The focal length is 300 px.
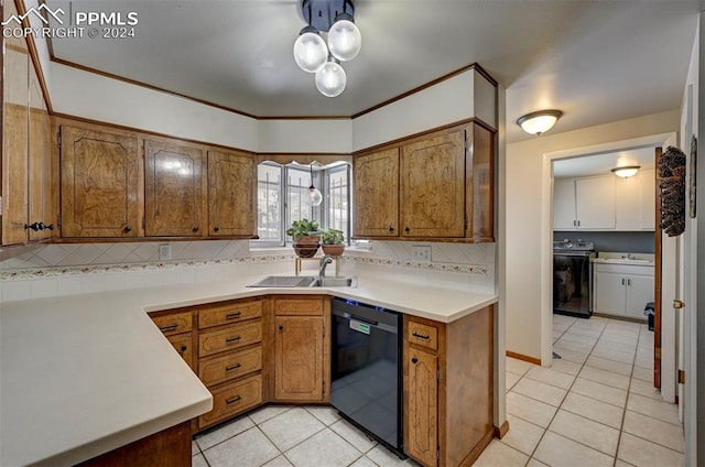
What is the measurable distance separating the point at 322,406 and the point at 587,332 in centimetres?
390

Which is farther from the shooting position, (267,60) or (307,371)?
(307,371)

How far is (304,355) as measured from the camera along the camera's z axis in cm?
226

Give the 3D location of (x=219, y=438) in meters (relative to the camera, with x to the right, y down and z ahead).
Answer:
(-0.88, 1.36, 1.98)

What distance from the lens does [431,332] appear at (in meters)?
1.65

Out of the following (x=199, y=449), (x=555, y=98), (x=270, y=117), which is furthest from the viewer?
(x=270, y=117)

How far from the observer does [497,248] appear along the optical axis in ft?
6.73

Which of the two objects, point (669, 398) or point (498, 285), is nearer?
point (498, 285)

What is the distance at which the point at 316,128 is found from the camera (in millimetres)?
2721

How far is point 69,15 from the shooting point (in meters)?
1.46

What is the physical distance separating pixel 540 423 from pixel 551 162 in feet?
7.80

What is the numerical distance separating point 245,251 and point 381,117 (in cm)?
173

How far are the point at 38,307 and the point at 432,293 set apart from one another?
2.41 metres

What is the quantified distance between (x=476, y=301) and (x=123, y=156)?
2508mm

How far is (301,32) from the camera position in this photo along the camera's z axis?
141cm

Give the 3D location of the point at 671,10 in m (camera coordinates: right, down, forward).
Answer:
(1.46, -1.02, 1.37)

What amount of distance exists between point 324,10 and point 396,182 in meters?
1.20

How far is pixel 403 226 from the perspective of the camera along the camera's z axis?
7.29 feet

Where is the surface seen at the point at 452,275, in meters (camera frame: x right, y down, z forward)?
(0.76, 0.33, 2.29)

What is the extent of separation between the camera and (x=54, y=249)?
1991mm

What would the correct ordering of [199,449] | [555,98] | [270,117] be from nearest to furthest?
[199,449]
[555,98]
[270,117]

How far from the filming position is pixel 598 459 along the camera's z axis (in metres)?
1.83

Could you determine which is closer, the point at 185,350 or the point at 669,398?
the point at 185,350
